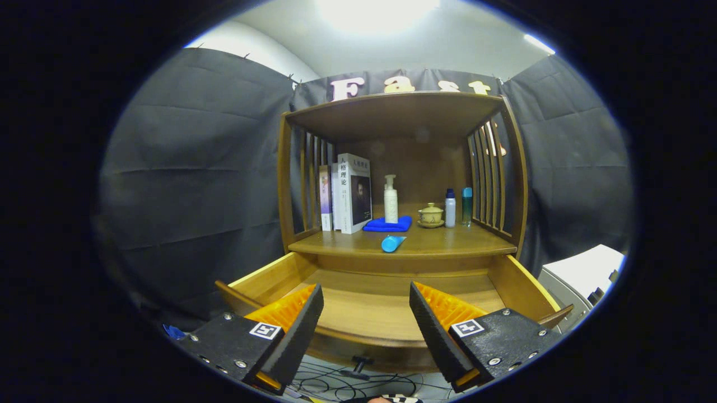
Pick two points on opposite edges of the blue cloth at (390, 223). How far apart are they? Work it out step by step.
Actual size ≈ 14.4 cm
Edge pixels: (364, 225), (410, 223)
Size in pixels = sqrt((410 - 364)^2 + (225 - 223)^2) = 46 px
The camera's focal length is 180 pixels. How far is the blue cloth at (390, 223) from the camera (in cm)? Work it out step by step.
Distance = focal length * actual size / size in pixels = 180 * 14.4 / 46 = 56.3 cm
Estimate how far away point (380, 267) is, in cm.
45.9
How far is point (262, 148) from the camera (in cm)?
93.1
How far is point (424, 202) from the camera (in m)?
0.663
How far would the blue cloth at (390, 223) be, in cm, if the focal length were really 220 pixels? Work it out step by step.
Distance = focal length * actual size / size in pixels = 220 * 14.4 / 46 = 68.9 cm
